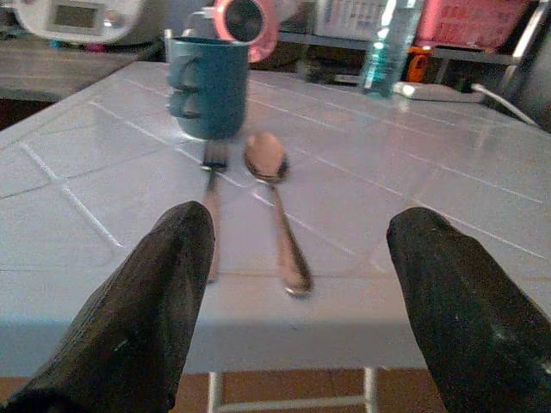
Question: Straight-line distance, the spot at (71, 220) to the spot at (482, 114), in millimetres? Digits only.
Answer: 659

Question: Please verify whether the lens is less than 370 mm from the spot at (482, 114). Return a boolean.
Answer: false

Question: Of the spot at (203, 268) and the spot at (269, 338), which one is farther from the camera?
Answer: spot at (269, 338)

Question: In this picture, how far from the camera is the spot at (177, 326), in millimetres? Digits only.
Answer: 72

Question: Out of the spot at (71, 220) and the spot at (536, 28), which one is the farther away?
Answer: spot at (536, 28)

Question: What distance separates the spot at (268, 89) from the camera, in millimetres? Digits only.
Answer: 610

